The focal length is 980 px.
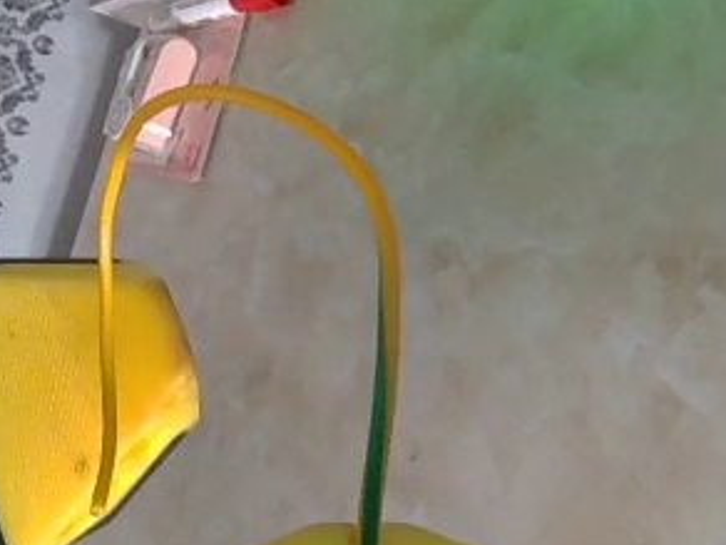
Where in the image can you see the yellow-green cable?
(386, 324)

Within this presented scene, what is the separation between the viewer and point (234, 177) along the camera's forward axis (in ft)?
1.590

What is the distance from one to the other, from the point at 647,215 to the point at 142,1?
1.247ft

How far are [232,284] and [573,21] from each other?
0.697ft

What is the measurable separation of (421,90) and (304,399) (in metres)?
0.130

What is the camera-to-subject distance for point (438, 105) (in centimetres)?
36.7

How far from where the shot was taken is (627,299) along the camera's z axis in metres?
0.278

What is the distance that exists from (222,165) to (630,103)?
25.6 cm

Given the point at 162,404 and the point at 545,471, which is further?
the point at 545,471

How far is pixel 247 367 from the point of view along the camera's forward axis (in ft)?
1.422

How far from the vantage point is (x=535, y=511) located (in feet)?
0.942

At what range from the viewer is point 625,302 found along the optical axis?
0.278m

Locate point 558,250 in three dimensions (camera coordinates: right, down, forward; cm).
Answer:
(6.0, -0.7, 30.4)

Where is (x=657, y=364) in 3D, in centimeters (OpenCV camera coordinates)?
(7.9, 2.4, 26.6)

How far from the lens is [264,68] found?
1.599ft

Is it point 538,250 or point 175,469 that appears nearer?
point 538,250

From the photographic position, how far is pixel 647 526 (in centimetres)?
25.7

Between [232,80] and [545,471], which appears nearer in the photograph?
[545,471]
